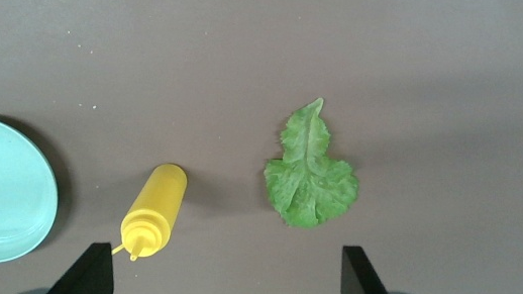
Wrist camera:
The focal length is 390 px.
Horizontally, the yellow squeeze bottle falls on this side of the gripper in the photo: left
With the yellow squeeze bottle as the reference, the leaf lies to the right in the picture.
